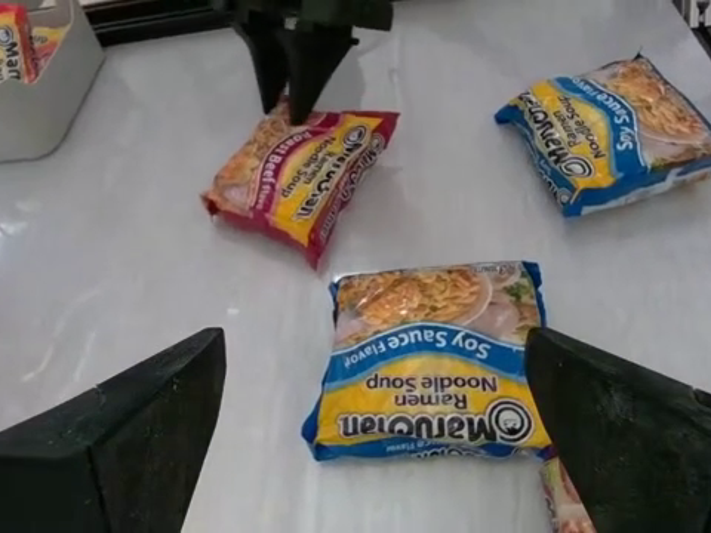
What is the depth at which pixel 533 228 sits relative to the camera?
0.335m

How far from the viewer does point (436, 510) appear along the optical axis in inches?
9.85

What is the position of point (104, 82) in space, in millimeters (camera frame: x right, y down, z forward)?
(-275, -202, 512)

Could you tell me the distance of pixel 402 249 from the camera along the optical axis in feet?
1.121

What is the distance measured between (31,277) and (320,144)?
25.8cm

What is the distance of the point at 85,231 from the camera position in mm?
397

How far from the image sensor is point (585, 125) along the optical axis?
33.4cm

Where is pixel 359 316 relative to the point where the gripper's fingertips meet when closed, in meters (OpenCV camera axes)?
(-0.004, 0.009, 0.172)

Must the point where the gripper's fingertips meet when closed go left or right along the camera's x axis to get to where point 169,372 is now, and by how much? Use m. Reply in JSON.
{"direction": "left", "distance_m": 0.037}

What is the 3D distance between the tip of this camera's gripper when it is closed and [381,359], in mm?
160

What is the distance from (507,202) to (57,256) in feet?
1.182

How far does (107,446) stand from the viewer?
0.193 feet

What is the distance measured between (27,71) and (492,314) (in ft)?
1.530

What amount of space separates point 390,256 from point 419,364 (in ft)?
0.326

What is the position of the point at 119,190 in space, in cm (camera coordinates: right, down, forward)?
(-21.1, -6.8, 41.8)

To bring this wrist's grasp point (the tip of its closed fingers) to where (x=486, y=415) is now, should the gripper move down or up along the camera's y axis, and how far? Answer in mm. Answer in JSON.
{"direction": "down", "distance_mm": 55}

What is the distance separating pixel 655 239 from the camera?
0.317 meters

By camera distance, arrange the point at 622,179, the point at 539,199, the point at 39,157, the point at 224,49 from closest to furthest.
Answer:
the point at 622,179 < the point at 539,199 < the point at 39,157 < the point at 224,49

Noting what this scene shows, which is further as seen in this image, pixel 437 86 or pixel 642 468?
pixel 437 86

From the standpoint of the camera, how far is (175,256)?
1.207 ft

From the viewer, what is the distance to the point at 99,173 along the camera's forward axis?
1.419 ft

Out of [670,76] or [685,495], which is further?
[670,76]

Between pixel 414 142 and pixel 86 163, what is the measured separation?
0.306 m

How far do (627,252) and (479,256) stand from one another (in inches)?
3.65

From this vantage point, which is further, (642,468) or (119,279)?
(119,279)

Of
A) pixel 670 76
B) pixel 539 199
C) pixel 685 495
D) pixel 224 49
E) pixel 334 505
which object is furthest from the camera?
pixel 224 49

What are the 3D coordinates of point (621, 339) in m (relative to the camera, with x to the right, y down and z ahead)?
(0.155, 0.043, 0.285)
